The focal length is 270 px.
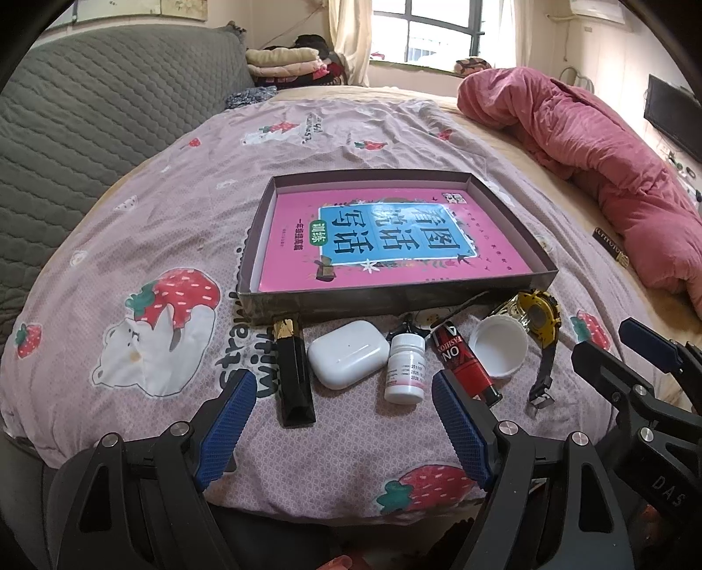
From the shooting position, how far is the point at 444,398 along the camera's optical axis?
0.329 ft

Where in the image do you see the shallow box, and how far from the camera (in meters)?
(397, 303), 0.218 meters

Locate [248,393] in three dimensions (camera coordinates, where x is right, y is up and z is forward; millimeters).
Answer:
(-42, -40, 106)

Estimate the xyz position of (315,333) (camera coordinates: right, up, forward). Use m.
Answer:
(-0.025, -0.026, 0.215)

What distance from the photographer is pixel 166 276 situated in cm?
25.1

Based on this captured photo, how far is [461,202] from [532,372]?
0.259 meters

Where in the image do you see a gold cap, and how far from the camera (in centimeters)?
(287, 328), 19.9 centimeters

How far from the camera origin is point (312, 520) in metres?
0.147

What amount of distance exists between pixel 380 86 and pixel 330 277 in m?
2.938

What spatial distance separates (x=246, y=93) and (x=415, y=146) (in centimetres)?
112.5

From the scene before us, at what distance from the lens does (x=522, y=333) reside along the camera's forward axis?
17.4cm

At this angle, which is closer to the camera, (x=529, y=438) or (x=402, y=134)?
(x=529, y=438)

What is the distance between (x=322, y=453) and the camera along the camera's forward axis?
0.527 feet

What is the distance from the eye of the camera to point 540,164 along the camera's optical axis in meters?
0.592

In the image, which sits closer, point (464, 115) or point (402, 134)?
point (402, 134)

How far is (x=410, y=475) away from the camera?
154 millimetres

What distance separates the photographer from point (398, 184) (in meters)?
0.365

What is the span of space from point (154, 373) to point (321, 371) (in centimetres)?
14.7

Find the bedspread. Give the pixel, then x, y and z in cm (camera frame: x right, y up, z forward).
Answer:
(167,211), at (-27.5, 13.7, 33.3)

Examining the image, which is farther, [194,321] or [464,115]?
[464,115]
